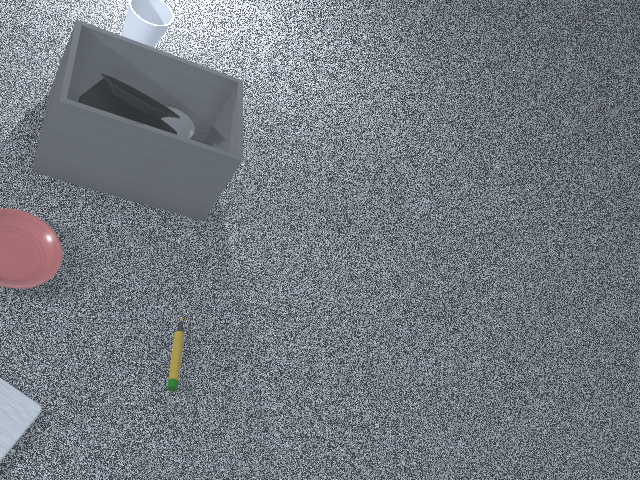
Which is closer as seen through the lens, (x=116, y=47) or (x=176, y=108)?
(x=116, y=47)

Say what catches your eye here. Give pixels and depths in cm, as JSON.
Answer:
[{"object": "marker", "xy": [176, 358], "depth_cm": 128.5}]

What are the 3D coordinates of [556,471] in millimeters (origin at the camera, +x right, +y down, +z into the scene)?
(437, 428, 1560)

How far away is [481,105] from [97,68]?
1112 mm

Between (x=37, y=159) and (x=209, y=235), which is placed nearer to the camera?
(x=37, y=159)

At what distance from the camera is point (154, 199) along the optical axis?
144.7cm

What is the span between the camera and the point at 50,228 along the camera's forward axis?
130.0cm

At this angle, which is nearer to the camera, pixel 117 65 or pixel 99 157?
pixel 99 157

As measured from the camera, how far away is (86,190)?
141.3 centimetres

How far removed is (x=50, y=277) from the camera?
1249 mm

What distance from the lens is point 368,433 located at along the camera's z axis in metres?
1.400

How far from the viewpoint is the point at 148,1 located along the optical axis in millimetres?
1653

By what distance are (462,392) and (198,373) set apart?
524 mm

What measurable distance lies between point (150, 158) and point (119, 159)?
0.164ft

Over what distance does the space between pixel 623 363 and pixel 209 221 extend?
981 millimetres

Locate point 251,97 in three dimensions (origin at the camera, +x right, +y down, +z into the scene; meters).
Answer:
(-0.144, -0.299, 1.772)

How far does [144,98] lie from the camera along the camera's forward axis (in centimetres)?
146.3

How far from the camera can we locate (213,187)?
1.432 m
